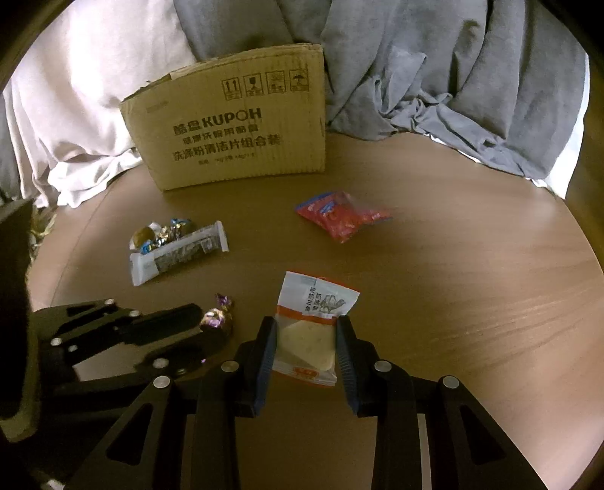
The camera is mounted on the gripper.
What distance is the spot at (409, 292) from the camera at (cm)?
Around 17.2 centimeters.
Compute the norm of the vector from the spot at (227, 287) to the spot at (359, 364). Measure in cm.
They're about 13.5 centimeters apart.
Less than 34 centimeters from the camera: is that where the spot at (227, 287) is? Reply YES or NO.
YES
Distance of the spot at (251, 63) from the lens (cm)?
It's roughly 14.9 centimeters from the lens.
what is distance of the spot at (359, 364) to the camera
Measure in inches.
3.2 inches.
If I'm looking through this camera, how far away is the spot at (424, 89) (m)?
Its depth is about 0.273 meters.
